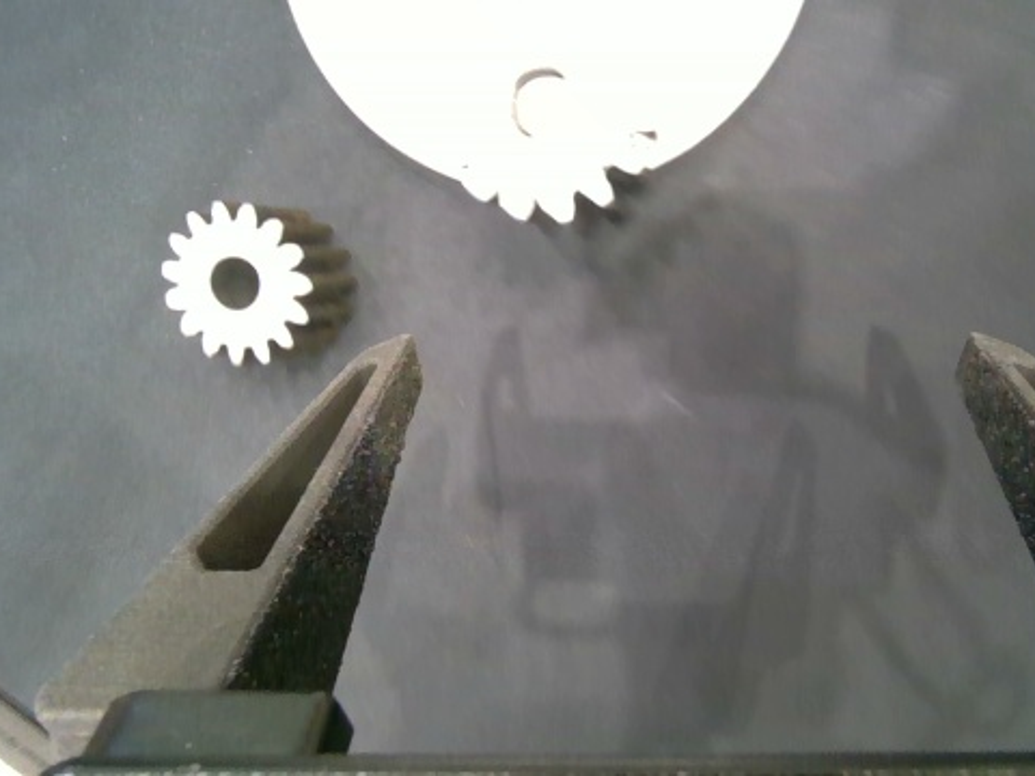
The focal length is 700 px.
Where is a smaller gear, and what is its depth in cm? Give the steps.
Pixel: (261, 292)
Edge pixels: (250, 349), (267, 208)
Size in pixels = √((267 − 250)² + (349 − 208)²) = 142 px
Real size ≈ 4.0 cm
Distance = focal length × real size ÷ size in pixels = 700 × 4.0 ÷ 142 = 19.7 cm
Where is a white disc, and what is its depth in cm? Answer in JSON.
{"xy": [512, 89], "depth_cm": 18.4}
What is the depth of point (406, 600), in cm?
22.2
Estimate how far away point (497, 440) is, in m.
0.209
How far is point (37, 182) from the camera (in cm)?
21.3
